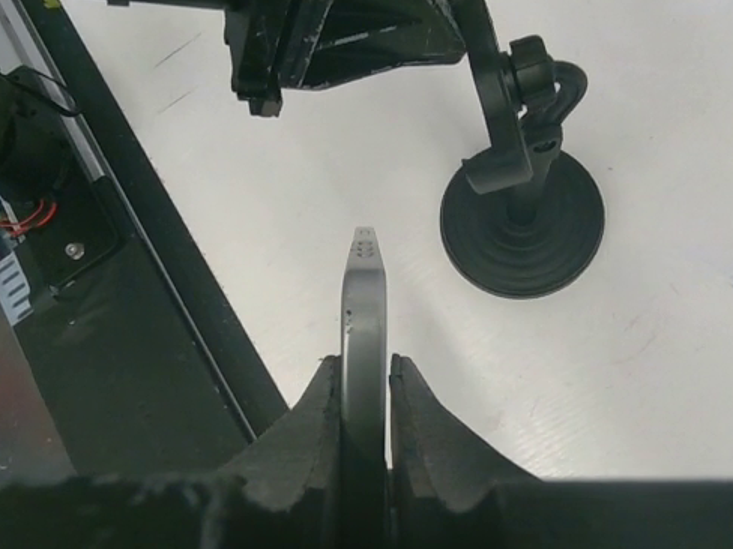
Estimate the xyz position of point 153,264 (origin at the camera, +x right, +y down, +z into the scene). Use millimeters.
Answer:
(-166, -7, 459)

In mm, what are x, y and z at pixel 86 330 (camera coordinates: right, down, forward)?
(-217, 44, 453)

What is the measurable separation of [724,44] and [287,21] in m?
0.368

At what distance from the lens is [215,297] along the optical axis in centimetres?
44.6

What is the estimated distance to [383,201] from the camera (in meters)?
0.436

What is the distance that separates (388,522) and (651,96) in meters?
0.407

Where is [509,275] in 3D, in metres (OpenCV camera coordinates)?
(0.097, 0.001, 0.396)

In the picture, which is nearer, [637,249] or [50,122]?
[637,249]

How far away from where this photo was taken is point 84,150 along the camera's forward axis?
49.2 cm

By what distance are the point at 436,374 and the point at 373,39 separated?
243 mm

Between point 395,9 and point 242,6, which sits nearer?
point 242,6

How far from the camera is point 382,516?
0.322 feet

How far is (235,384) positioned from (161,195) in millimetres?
165

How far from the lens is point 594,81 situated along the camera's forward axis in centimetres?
42.5

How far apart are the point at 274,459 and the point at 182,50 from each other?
487 mm

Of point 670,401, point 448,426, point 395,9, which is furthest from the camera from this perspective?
point 670,401

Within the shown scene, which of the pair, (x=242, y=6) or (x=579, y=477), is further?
(x=579, y=477)

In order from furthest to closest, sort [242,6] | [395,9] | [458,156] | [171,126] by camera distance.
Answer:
1. [171,126]
2. [458,156]
3. [395,9]
4. [242,6]

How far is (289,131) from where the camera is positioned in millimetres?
463

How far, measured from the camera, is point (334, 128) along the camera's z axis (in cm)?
45.6

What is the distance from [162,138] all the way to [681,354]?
419mm

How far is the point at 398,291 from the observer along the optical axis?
0.419 meters

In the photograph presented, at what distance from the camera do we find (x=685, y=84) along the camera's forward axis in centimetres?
41.2
